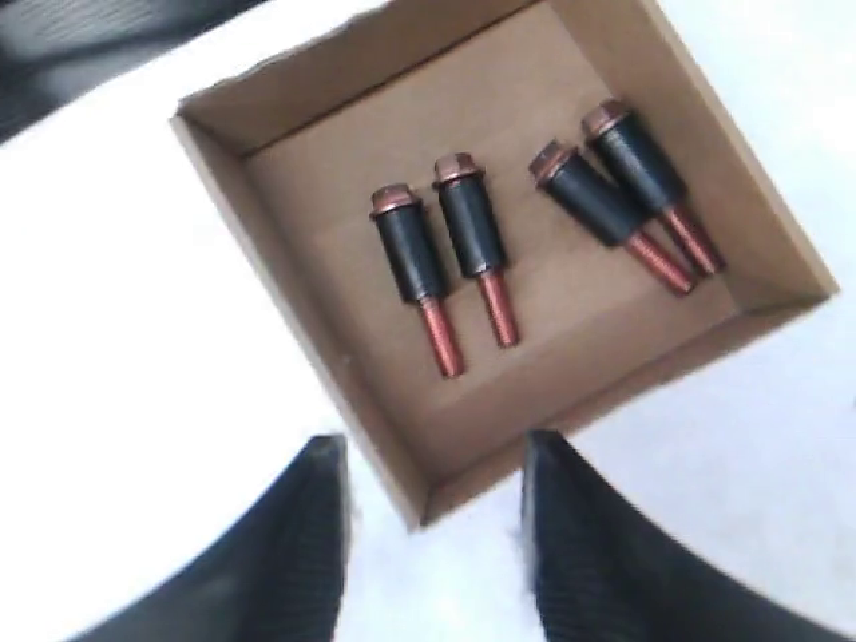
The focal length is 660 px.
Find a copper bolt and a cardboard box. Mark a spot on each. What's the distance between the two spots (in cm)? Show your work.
Copper bolt: pixel (646, 250), depth ≈ 23.8 cm
Cardboard box: pixel (292, 141), depth ≈ 24.5 cm
Gap across the image ≈ 13.5 cm
Depth gap = 24.5 - 23.8 = 0.7 cm
Straight-line distance = √(gap across the image² + depth gap²) = √(13.5² + 0.7²) = 13.5 cm
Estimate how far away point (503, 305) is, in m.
0.235
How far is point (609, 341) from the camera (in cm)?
23.8
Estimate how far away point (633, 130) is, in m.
0.236
